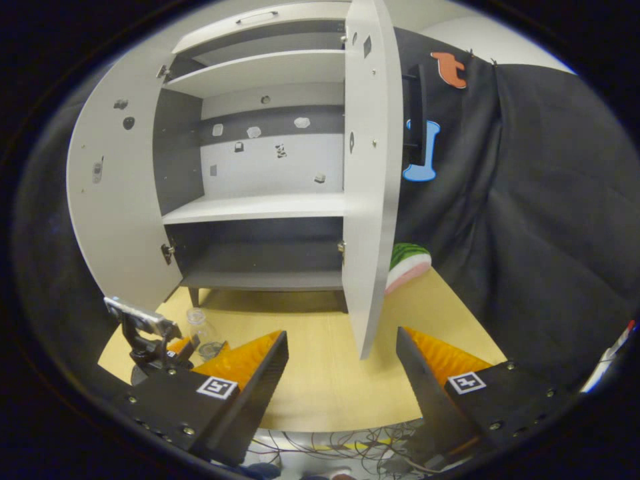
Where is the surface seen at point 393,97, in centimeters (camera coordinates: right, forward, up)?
(6.2, 14.3, 14.8)

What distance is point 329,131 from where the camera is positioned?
0.612 metres

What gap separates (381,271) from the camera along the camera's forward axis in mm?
220

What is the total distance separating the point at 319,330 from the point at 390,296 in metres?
0.269

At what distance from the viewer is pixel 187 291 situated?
2.376ft

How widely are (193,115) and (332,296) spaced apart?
2.831 ft

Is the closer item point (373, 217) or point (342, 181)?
point (373, 217)

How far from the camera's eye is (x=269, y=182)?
692 millimetres

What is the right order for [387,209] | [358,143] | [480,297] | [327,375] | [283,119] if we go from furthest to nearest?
[480,297]
[283,119]
[327,375]
[358,143]
[387,209]

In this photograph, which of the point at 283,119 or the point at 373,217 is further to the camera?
the point at 283,119

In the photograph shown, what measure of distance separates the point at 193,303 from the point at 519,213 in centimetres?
140.6

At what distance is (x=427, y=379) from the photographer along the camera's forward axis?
2.94 inches

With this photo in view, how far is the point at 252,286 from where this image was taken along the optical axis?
57.1 centimetres

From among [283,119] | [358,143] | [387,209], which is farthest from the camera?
[283,119]

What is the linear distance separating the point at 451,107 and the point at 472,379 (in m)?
0.999

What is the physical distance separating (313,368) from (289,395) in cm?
9.8

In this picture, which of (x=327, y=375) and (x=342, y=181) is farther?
(x=342, y=181)

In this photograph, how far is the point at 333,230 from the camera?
768 millimetres

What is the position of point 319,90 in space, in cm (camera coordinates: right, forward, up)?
(-1.5, 54.0, 56.0)

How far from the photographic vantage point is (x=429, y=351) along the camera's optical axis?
0.098m

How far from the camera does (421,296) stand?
0.630 meters

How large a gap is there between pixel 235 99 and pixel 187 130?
0.659ft

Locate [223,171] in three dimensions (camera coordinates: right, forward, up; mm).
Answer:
(-347, 666, 276)
